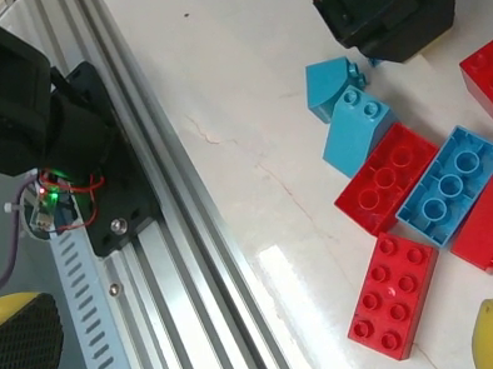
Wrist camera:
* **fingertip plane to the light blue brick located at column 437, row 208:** 0.164 metres
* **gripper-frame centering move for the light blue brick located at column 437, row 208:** right: 0.099 metres; down: 0.086 metres
